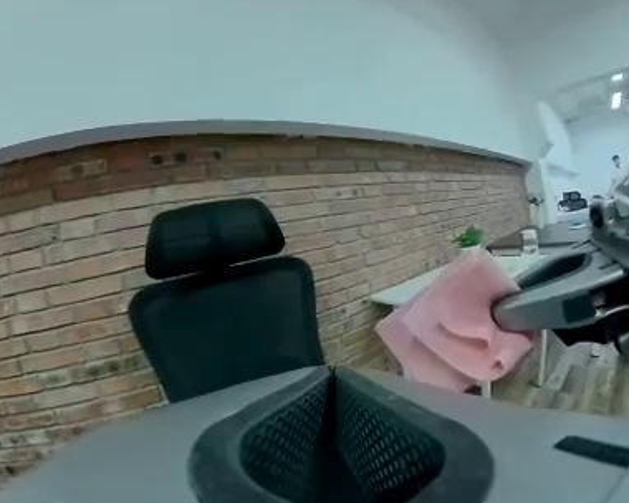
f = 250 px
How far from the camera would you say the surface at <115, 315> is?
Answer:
25 inches
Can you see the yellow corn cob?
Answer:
no
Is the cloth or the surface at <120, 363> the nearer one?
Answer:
the cloth
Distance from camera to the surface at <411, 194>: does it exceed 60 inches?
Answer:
no
